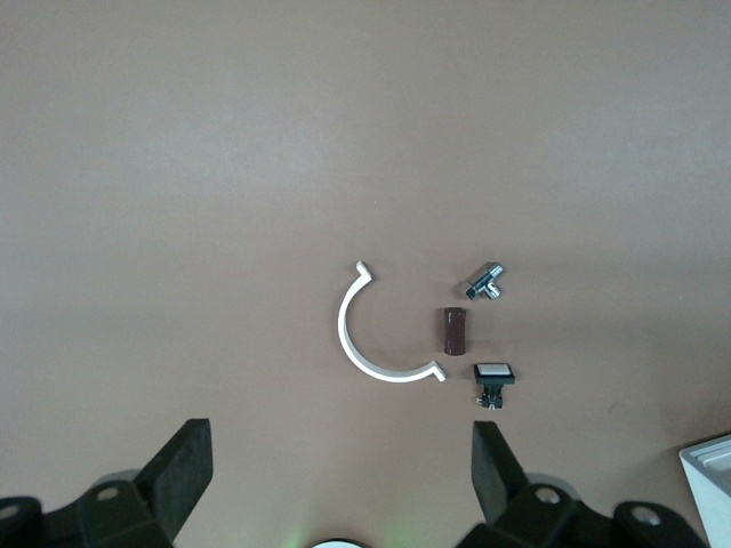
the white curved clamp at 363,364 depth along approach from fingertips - 0.44m.
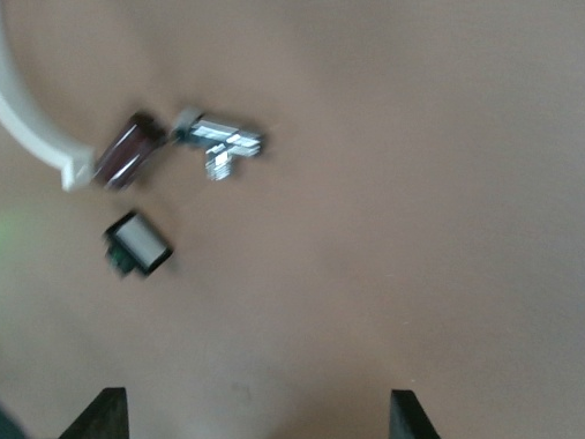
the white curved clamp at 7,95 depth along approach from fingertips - 0.19m.
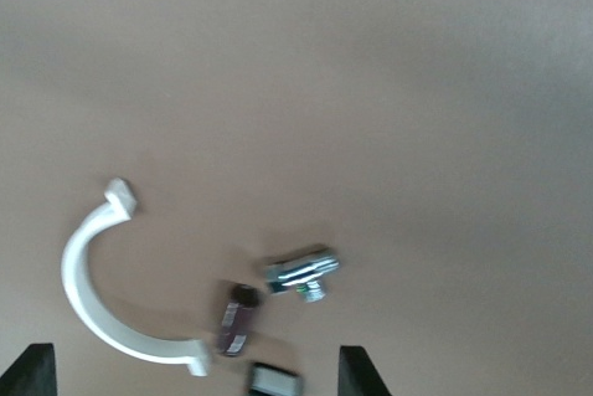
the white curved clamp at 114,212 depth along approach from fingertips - 0.23m.
